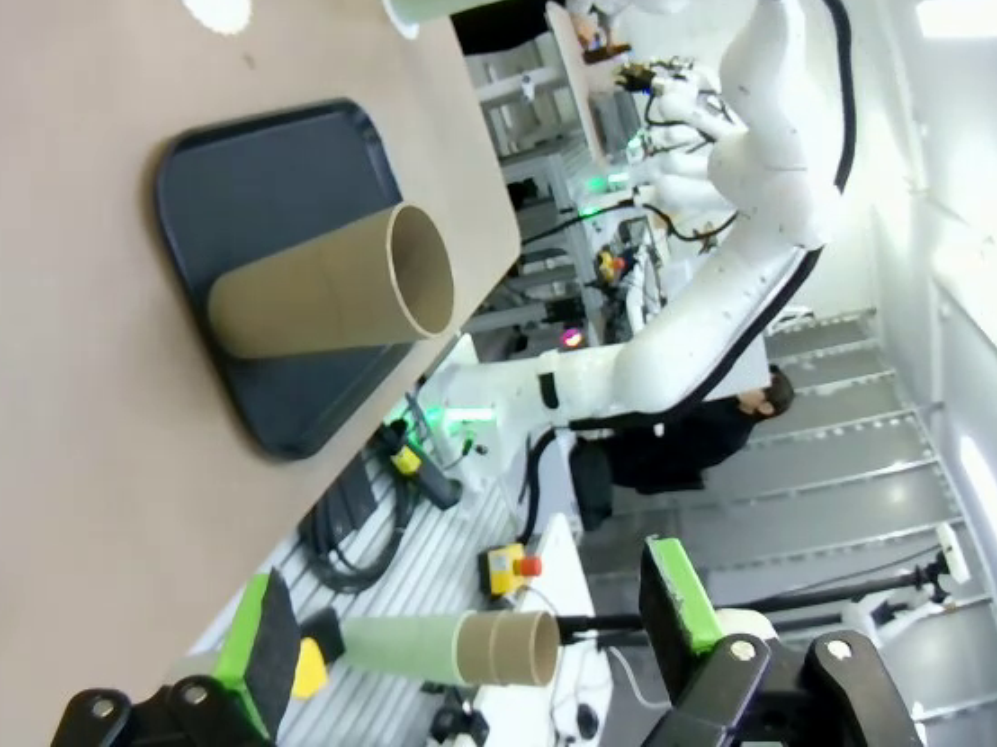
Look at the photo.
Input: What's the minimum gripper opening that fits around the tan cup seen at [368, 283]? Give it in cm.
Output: 6.9 cm wide.
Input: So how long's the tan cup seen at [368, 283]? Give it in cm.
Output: 16.5 cm or so.
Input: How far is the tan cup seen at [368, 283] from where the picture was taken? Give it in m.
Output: It's 0.358 m away.
